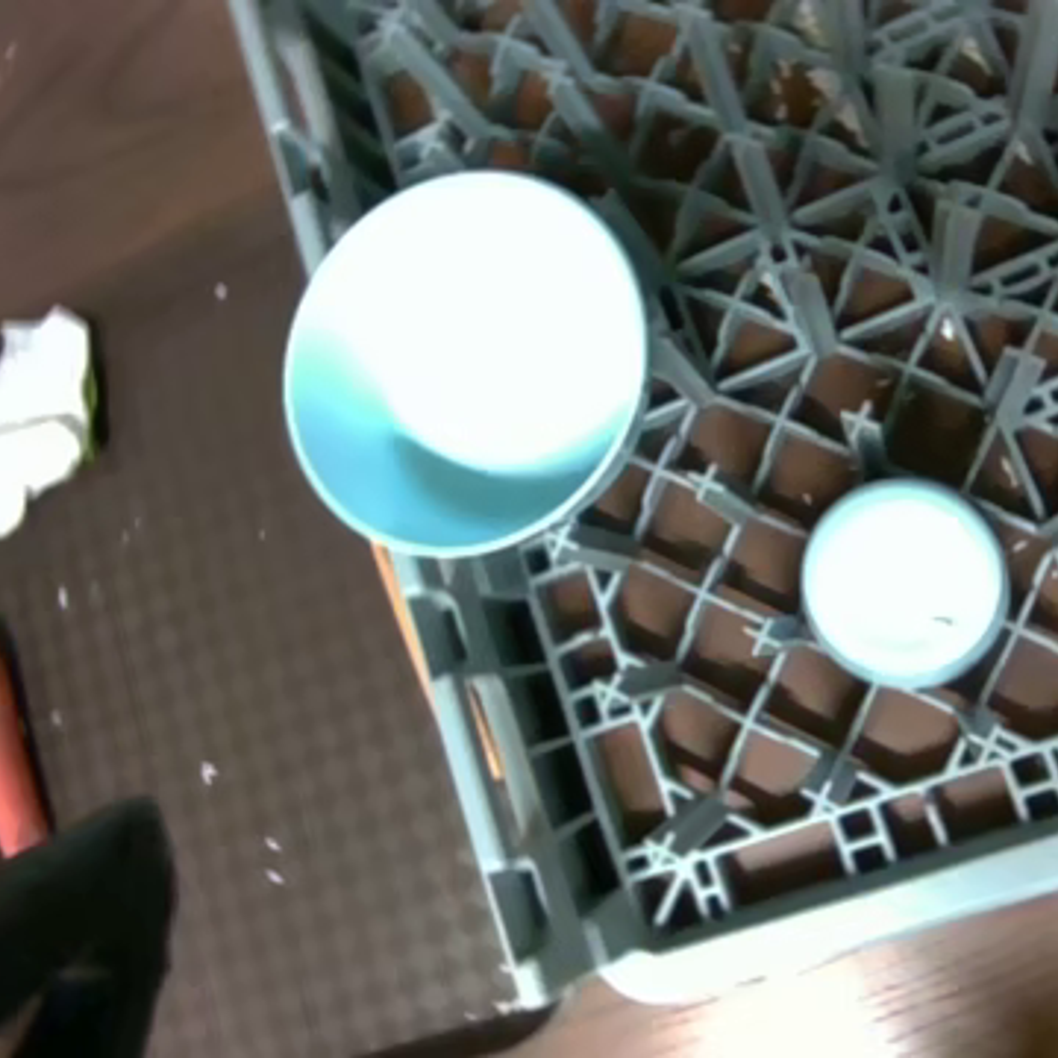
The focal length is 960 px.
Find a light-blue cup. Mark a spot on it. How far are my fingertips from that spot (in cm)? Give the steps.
Where the fingertips would meet: pixel (664, 874), depth ~ 9.5 cm
Light-blue cup: pixel (471, 336), depth ~ 33.1 cm
Ahead = object depth - fingertip depth = 33.1 - 9.5 = 23.6 cm
Right of the fingertips ~ -6.7 cm
Down from the fingertips ~ -10.0 cm
Total distance = sqrt(ahead**2 + right**2 + down**2) = sqrt(23.6**2 + (-6.7)**2 + (-10.0)**2) = 26.5 cm
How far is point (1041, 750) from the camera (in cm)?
34.6
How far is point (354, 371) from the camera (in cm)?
32.5
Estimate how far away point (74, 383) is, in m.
0.471
